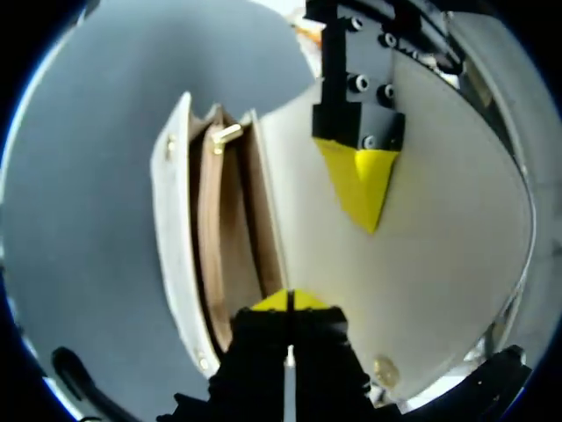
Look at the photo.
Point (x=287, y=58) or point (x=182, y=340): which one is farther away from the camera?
Point (x=287, y=58) is farther.
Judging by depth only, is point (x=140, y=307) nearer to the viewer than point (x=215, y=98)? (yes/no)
yes
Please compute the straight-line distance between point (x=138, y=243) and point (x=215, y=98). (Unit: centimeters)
Around 22.5cm, point to point.
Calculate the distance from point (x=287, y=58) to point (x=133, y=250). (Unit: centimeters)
Around 52.8cm, point to point.
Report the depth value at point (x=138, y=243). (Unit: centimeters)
14.7cm.
